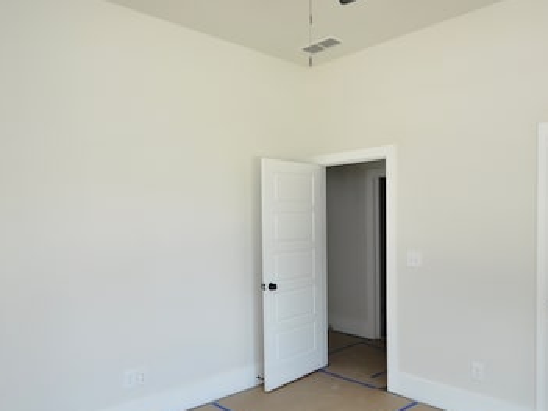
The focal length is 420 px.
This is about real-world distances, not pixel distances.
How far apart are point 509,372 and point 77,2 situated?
4124 millimetres

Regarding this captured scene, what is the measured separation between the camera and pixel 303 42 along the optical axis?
389 cm

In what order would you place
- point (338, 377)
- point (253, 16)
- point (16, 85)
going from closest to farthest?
point (16, 85) < point (253, 16) < point (338, 377)

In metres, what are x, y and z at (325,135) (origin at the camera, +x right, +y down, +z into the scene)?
(0.56, -0.73, 4.42)

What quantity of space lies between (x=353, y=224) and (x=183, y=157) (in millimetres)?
2894

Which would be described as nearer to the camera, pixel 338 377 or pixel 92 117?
pixel 92 117

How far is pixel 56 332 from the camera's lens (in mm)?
2880

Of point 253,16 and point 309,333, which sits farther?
point 309,333

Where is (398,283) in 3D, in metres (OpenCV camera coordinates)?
(1.14, 0.71, 3.67)

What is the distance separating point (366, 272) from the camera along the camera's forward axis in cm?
552

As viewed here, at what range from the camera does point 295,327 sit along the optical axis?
4.03 metres

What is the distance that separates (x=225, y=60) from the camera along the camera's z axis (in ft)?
12.7

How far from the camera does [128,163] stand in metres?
3.26

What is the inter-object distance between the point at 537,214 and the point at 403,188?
110 cm

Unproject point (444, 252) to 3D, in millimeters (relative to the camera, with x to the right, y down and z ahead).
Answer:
(1423, 396, 3367)

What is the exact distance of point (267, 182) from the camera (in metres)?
3.87

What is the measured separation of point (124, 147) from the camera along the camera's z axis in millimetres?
3249

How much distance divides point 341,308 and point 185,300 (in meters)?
2.98

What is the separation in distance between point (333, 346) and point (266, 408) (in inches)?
76.0

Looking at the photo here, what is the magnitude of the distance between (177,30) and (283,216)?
6.03 feet

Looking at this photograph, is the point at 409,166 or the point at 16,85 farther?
the point at 409,166

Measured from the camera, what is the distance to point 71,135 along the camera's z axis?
301 centimetres

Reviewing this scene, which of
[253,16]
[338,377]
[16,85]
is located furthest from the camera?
[338,377]
